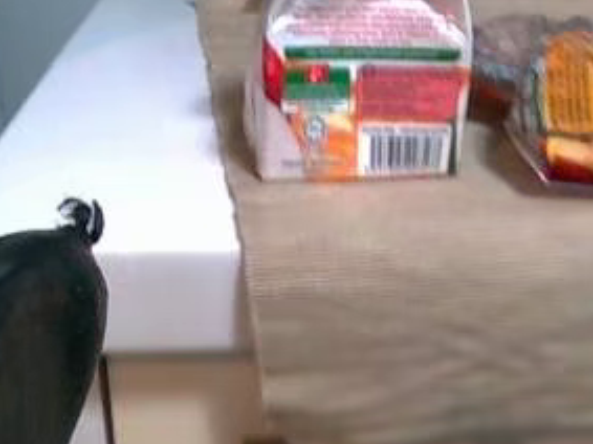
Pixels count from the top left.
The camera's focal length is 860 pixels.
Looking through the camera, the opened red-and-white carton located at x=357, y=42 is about 26 centimeters away.
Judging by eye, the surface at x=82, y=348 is 10 centimeters from the camera.
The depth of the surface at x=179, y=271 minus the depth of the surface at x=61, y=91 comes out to -11 centimeters.
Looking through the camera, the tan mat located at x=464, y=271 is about 25 centimeters away.
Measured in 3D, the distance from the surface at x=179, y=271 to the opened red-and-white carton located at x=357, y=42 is 9 centimeters.
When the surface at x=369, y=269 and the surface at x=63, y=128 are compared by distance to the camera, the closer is the surface at x=369, y=269.
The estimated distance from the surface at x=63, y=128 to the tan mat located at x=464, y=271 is 16 centimeters.
